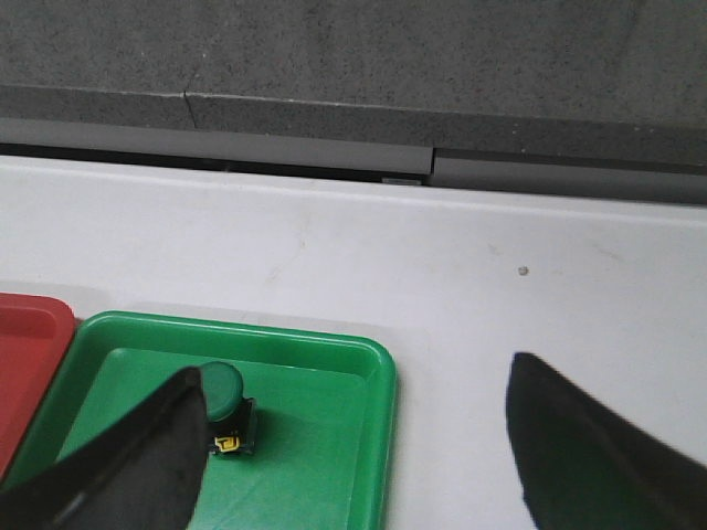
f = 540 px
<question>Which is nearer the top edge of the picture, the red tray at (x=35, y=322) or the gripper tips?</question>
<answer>the red tray at (x=35, y=322)</answer>
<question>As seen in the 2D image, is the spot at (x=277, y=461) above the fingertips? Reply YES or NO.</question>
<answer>NO</answer>
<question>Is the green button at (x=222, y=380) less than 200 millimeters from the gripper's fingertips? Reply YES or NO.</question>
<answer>NO</answer>
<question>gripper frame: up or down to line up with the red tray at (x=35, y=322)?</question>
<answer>down</answer>
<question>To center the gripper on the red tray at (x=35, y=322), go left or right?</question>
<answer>left</answer>
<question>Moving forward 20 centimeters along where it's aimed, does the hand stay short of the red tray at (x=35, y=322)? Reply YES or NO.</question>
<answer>YES</answer>
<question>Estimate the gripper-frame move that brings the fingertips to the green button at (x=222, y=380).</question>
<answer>83 millimeters left, 122 millimeters down, 190 millimeters forward</answer>
